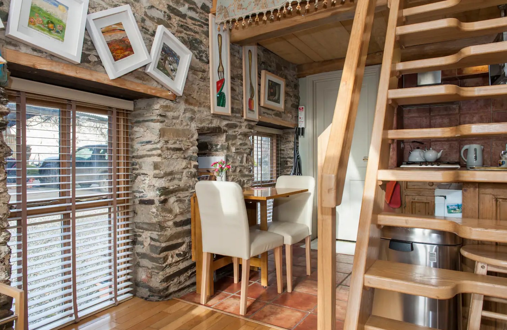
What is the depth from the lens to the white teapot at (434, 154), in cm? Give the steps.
Edges: (423, 154), (441, 154)
True size across the view ≈ 19.4 cm
Size in the image = 441 - 423 = 18 px
Focal length ≈ 340 px
Distance = focal length × true size / size in the image = 340 × 19.4 / 18 = 366.4 cm
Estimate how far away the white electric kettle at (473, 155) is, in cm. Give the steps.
Edges: (472, 144), (472, 167)
True size across the view ≈ 23.8 cm
Size in the image = 167 - 144 = 23 px
Distance = focal length × true size / size in the image = 340 × 23.8 / 23 = 351.8 cm
